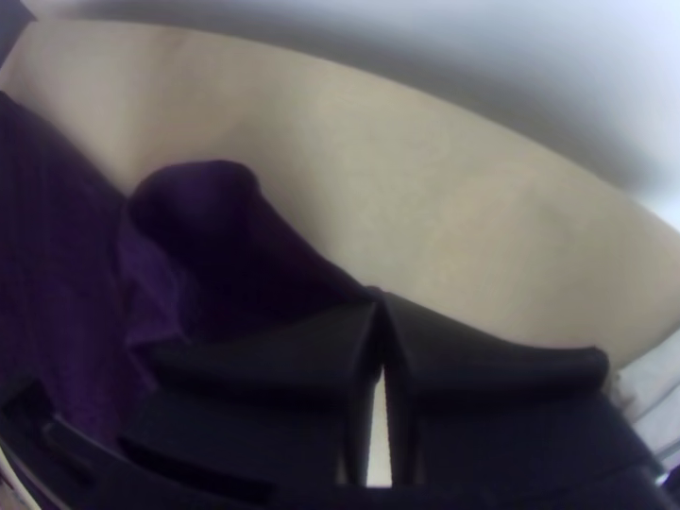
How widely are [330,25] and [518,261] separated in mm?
294

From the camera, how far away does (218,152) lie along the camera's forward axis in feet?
0.56

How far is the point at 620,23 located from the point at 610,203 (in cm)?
13.7

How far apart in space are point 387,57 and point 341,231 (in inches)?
9.45

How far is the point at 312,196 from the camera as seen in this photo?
0.16 metres

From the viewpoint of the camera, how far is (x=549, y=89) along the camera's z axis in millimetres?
223

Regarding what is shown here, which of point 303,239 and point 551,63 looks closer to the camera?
point 303,239

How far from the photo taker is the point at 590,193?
145mm

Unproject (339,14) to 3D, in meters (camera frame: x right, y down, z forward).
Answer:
(-0.008, -0.234, 0.256)

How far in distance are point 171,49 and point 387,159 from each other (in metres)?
0.19

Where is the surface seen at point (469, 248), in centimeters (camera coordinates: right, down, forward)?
(6.3, -0.2, 15.0)

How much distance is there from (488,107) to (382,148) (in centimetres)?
21.7

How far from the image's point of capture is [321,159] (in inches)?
6.40

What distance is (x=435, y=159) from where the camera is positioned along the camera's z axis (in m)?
0.16

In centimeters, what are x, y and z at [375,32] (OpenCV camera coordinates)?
(2.9, -21.6, 26.2)

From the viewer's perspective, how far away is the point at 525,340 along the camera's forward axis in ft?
0.47

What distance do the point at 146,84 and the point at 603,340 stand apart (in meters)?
0.34

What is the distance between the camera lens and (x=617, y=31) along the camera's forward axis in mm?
123

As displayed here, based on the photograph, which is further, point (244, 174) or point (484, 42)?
point (484, 42)

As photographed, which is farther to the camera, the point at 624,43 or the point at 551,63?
the point at 551,63

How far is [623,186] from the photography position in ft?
0.92
